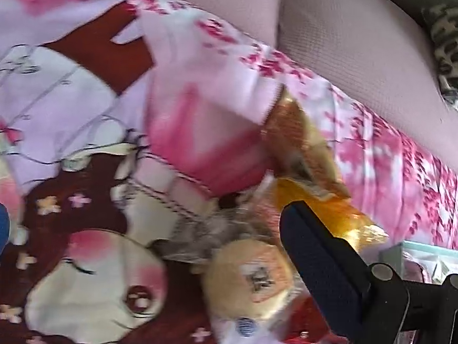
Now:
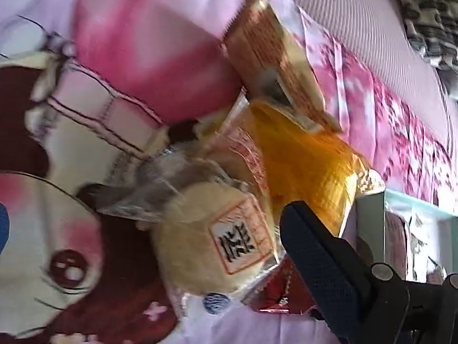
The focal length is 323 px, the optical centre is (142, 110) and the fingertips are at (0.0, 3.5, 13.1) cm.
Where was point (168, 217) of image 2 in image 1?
[212, 261]
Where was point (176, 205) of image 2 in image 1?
[218, 253]
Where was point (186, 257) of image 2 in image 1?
[223, 290]
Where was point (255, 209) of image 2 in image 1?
[275, 256]
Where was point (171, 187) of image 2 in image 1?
[217, 242]
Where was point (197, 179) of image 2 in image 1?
[237, 237]
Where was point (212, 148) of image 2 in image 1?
[247, 214]
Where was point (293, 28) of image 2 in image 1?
[325, 107]
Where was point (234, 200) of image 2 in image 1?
[260, 249]
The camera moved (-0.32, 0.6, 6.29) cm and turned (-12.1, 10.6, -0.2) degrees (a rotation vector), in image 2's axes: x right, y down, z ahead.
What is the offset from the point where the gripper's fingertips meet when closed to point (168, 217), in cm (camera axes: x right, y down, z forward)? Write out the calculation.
Same point in image 1: (212, 261)
Lens distortion: too large to triangulate
Depth ≈ 12.9 cm
Right of the camera ≈ 1.1 cm
Down from the camera ≈ 4.5 cm
From the fingertips = (right, down, depth) - fingertips = (1.1, 4.5, 12.9) - (0.0, 3.5, 13.1) = (1.1, 1.0, -0.2) cm
Between the fingers? yes
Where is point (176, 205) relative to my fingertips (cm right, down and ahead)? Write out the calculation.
Same point in image 1: (218, 253)
Lens distortion: too large to triangulate
Depth ≈ 13.0 cm
Right of the camera = (x - centre x) × depth / focal length = (176 - 142) × 13.0 / 323 = 1.4 cm
Down from the camera = (y - centre y) × depth / focal length = (205 - 110) × 13.0 / 323 = 3.8 cm
From the fingertips = (right, down, depth) - fingertips = (1.4, 3.8, 13.0) - (0.0, 3.5, 13.1) = (1.4, 0.3, -0.1) cm
Between the fingers? yes
